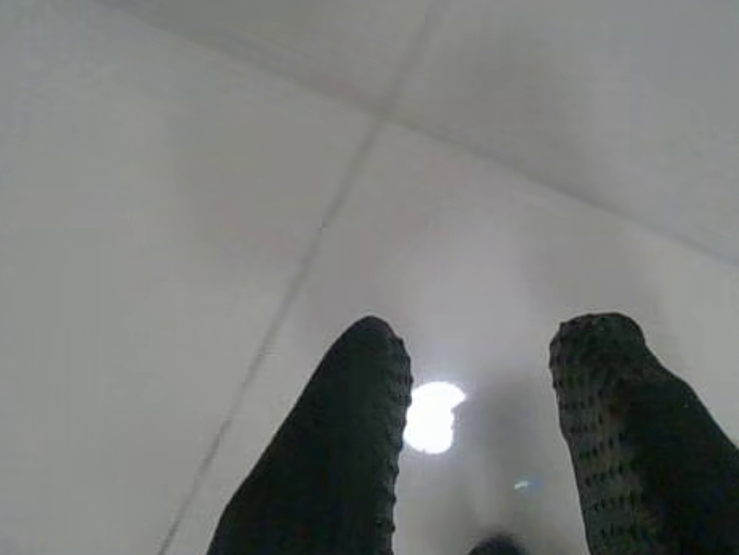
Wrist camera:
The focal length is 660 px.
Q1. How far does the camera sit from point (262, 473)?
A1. 7.1 cm

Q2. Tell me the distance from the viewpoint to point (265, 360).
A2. 64.2 cm

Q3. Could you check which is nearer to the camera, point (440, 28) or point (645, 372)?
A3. Point (645, 372)

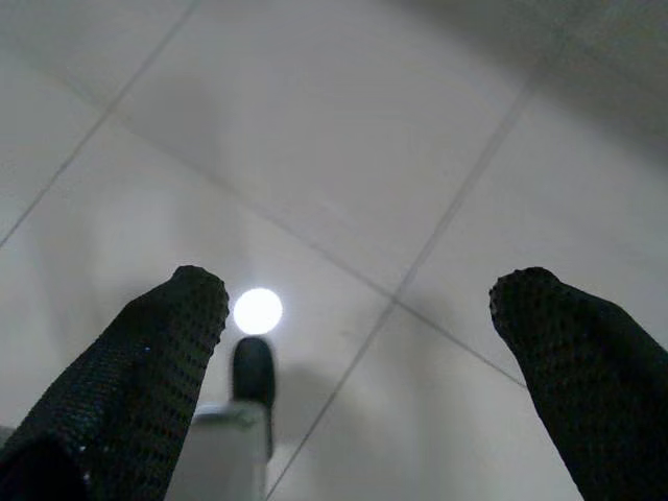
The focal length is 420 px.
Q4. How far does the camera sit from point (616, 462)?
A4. 6.7 cm

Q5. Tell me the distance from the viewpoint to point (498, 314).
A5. 9.7 cm

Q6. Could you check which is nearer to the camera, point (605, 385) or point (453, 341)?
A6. Point (605, 385)

